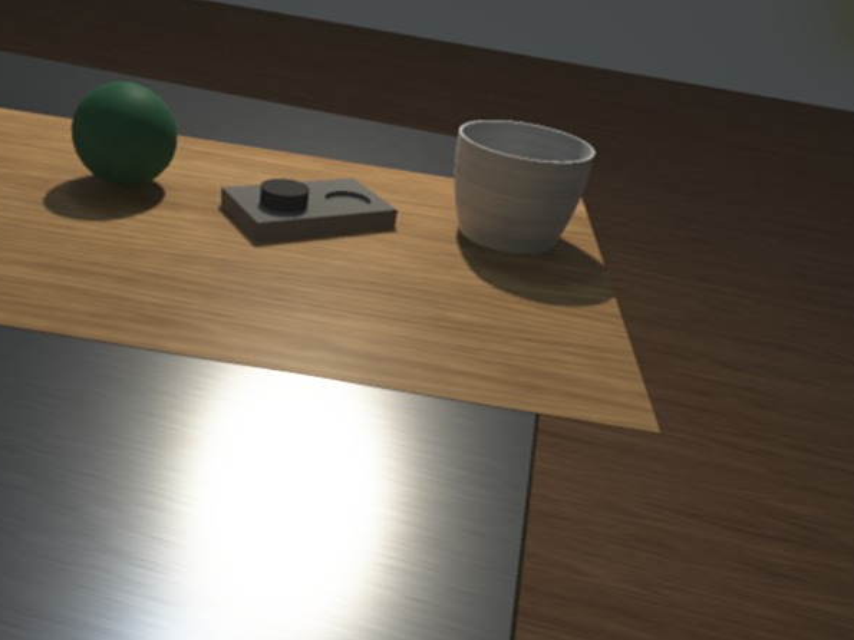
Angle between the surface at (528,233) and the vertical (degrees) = 15 deg
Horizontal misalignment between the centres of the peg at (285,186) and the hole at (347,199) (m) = 0.046 m
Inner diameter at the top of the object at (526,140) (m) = 0.084 m
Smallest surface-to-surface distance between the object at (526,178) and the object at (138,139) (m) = 0.184 m
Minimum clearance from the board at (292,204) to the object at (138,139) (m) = 0.039 m
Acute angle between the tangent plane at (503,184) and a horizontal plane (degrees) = 86 deg
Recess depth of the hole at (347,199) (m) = 0.004 m
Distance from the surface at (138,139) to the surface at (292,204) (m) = 0.104 m
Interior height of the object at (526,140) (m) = 0.061 m
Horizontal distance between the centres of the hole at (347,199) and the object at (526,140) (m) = 0.110 m
